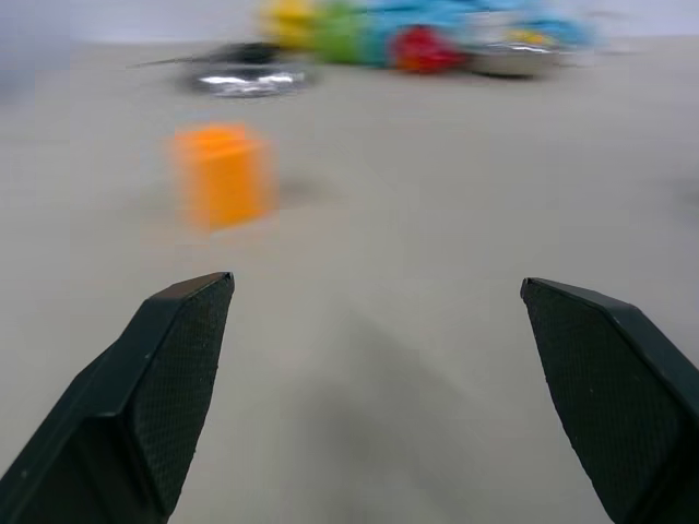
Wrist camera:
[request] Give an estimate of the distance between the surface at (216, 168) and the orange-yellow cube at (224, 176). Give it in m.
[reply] I'd say 0.006 meters.
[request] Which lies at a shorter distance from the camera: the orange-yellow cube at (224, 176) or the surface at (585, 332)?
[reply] The surface at (585, 332) is closer to the camera.
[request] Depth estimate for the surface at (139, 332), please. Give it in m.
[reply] Roughly 0.068 meters from the viewpoint.
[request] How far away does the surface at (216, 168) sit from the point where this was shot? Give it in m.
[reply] 0.209 meters from the camera.
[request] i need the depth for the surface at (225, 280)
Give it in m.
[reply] 0.099 meters.
